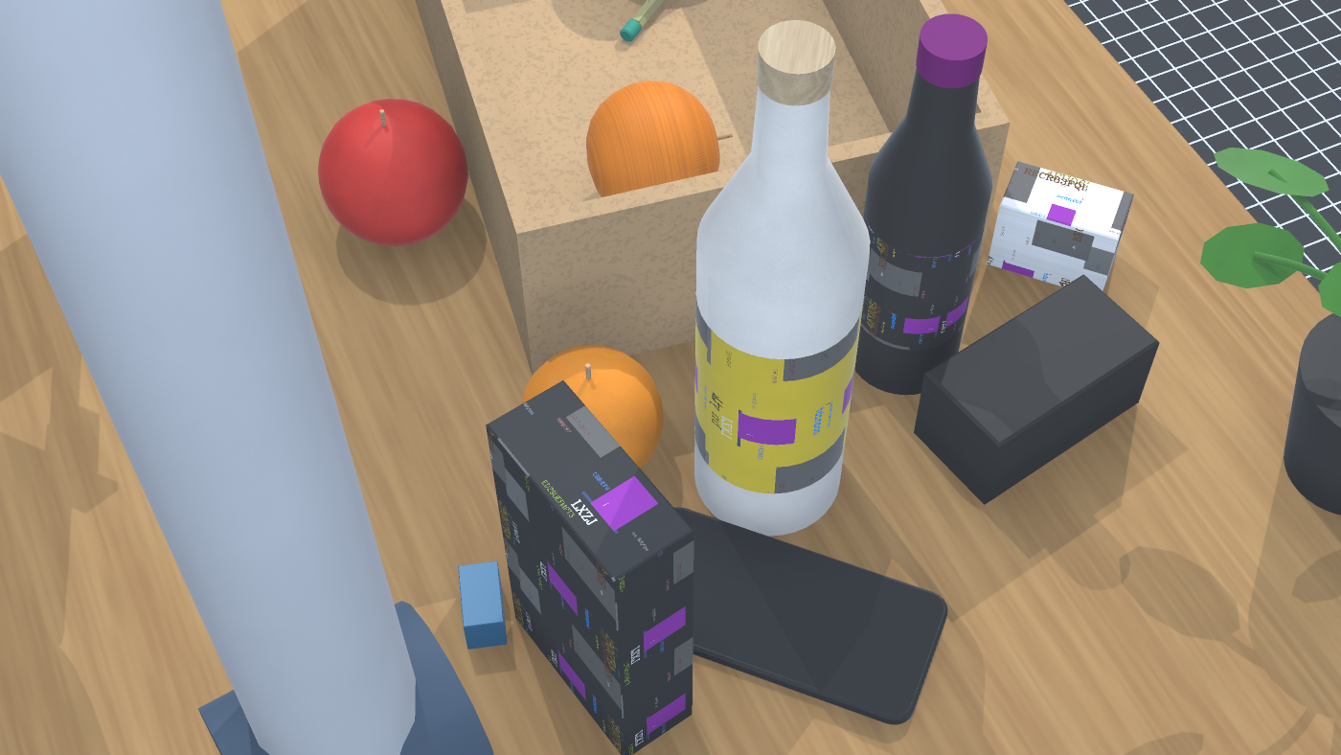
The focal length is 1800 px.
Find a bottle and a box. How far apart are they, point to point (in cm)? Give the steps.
Bottle: pixel (925, 214), depth ≈ 85.2 cm
Box: pixel (1058, 227), depth ≈ 97.4 cm
Gap in the image plane ≈ 9.0 cm
Depth gap = 97.4 − 85.2 = 12.2 cm
Total distance = √(gap in the image plane² + depth gap²) = √(9.0² + 12.2²) = 15.2 cm
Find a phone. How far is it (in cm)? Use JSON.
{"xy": [811, 621], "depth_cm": 87.7}
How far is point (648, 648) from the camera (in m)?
0.772
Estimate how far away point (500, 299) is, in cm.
100.7
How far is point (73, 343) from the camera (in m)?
0.991
